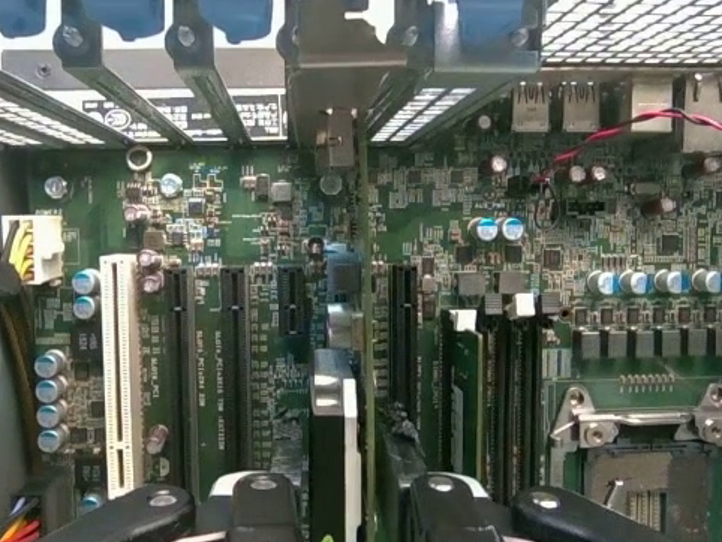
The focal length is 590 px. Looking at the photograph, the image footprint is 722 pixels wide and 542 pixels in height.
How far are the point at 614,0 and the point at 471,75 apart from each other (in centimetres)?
4.5

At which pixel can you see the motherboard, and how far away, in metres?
(614, 265), 0.231 metres

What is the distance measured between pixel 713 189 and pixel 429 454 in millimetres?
148

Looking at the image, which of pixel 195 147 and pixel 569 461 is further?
pixel 569 461

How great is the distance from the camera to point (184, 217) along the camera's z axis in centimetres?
21.2

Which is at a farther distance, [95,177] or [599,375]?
[599,375]

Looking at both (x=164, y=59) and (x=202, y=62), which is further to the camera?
(x=164, y=59)

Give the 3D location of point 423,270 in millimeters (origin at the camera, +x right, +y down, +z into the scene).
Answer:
(23, 0, 223)

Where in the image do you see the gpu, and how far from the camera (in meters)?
[331,467], 0.139 meters

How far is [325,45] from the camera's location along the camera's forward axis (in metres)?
0.11

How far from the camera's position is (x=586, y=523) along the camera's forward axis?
3.76 inches

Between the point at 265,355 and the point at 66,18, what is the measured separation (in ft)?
0.47

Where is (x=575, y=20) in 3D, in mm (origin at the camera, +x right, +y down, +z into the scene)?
(52, -61, 146)

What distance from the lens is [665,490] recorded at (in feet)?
0.78

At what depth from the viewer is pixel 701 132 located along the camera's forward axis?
0.657 ft

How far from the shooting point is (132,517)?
0.293ft

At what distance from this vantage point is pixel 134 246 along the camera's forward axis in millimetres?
210

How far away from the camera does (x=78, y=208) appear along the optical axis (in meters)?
0.21

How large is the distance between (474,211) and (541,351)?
2.28 inches
